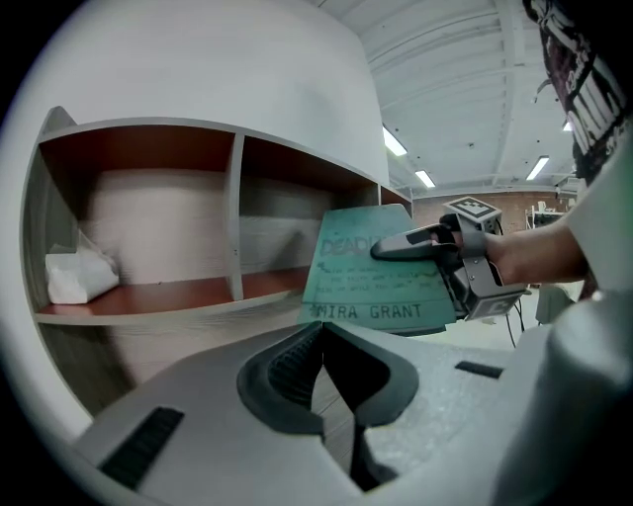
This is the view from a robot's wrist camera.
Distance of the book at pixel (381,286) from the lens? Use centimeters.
Roughly 16.2 centimeters.
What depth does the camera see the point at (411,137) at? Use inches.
Around 77.6 inches.
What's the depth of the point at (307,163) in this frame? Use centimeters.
About 23.6 centimeters.
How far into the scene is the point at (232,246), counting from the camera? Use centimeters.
Maybe 15.3 centimeters.
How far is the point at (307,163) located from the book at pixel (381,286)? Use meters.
I get 0.227 meters.
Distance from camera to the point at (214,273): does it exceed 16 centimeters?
Yes
